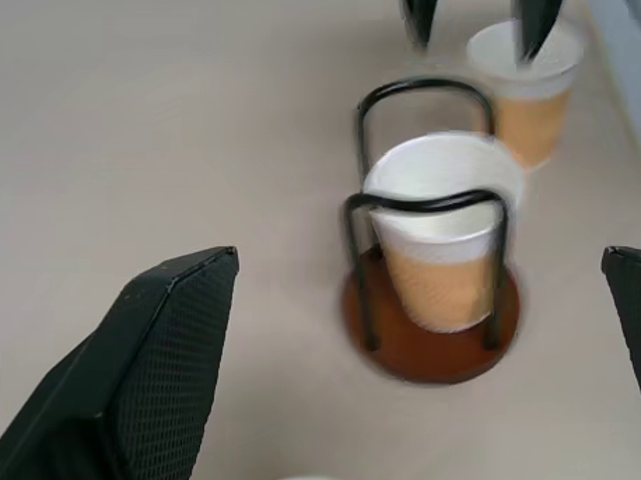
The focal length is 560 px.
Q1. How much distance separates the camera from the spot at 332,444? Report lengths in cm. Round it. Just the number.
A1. 28

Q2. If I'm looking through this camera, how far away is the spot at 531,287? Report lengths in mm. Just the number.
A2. 318

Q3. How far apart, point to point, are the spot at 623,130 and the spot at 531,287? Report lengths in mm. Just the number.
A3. 164

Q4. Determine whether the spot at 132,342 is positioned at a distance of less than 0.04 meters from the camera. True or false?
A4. false

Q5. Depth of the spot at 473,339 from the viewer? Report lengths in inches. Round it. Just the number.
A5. 12

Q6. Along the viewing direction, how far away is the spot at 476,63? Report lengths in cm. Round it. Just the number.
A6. 33

